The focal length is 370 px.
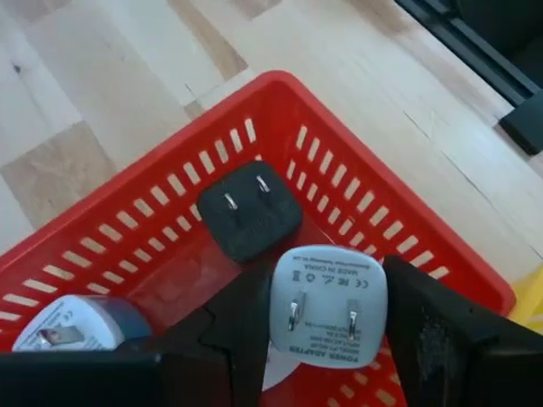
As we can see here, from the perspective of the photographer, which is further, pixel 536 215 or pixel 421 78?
pixel 421 78

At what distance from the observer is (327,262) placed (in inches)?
3.66

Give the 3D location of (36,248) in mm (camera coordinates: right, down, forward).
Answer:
(-72, 14, 116)

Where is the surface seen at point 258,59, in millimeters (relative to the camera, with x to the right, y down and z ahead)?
(-7, -80, 205)

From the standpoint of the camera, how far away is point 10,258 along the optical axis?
11.4cm

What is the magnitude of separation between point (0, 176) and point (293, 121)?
14.9cm

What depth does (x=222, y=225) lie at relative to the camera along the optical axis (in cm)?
13.2

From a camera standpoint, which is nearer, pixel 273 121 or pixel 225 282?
pixel 273 121

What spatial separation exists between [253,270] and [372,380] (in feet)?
0.265

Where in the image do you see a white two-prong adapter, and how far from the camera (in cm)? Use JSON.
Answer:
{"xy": [328, 304], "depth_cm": 9.1}

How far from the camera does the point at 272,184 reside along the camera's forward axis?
13.7 cm

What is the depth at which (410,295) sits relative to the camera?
0.261 ft

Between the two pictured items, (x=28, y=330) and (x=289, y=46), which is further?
(x=289, y=46)

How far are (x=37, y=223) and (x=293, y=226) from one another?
4.93 inches

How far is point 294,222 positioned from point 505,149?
0.129m

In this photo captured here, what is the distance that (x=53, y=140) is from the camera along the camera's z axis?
19.1cm

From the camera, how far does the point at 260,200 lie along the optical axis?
0.135m

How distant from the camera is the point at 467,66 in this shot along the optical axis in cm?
20.3
